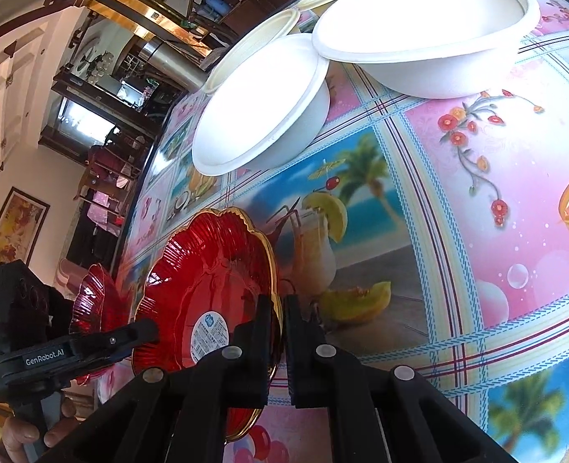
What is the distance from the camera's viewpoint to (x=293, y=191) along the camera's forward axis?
0.157m

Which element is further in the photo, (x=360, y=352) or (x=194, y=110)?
(x=194, y=110)

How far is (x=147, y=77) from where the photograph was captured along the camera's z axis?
4685 millimetres

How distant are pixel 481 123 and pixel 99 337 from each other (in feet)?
0.873

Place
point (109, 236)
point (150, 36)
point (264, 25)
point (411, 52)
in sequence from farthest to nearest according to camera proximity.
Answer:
point (109, 236)
point (150, 36)
point (264, 25)
point (411, 52)

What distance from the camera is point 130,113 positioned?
3380 millimetres

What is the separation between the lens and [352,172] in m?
0.133

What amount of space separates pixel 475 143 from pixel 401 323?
0.289ft

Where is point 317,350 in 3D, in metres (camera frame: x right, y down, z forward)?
(0.011, 0.038, 0.075)

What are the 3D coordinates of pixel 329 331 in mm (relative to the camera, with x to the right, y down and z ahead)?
(20, 44, 107)

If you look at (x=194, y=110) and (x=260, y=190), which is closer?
(x=260, y=190)

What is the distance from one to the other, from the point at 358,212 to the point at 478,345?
8.2 centimetres

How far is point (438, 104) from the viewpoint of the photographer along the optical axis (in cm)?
10.9

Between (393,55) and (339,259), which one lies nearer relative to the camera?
(393,55)

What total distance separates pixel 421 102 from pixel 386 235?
0.082 metres

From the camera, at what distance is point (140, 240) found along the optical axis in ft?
1.089

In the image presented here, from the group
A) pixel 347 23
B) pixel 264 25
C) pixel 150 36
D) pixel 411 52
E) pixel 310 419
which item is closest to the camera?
pixel 411 52

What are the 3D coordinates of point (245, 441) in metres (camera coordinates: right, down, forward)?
(-0.020, 0.118, 0.107)

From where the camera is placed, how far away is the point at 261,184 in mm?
181

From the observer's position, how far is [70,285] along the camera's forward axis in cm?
289.2

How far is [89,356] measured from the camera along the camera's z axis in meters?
0.118

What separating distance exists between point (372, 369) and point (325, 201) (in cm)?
9.1

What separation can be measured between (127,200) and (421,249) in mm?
2709
